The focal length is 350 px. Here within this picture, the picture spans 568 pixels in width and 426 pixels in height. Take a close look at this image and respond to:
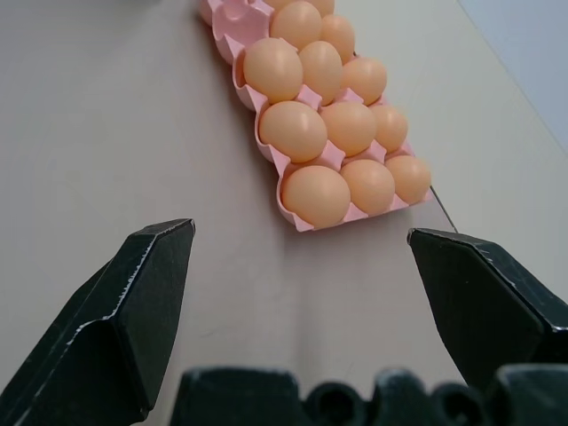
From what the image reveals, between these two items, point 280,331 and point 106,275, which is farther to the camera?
point 280,331

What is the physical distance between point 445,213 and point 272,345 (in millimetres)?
215

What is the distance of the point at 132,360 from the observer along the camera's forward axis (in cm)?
6.1

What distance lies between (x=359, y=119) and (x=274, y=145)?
6.9 centimetres

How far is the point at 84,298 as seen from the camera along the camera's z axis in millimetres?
60

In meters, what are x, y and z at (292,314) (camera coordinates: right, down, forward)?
(0.007, 0.056, 0.192)

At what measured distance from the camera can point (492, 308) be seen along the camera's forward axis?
67mm

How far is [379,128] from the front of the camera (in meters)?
0.263

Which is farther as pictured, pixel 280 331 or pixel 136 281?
pixel 280 331

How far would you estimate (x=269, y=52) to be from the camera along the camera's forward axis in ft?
0.730

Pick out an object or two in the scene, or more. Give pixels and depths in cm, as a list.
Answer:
- carton (297, 221): 20.4 cm

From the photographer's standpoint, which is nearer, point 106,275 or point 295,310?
point 106,275

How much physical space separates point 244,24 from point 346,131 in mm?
117

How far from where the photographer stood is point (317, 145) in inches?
8.66

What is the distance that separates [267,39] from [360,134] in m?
0.089

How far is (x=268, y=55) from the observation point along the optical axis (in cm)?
22.2

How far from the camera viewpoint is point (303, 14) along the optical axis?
0.263 meters

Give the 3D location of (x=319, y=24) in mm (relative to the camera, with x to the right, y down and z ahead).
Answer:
(31, -146, 271)
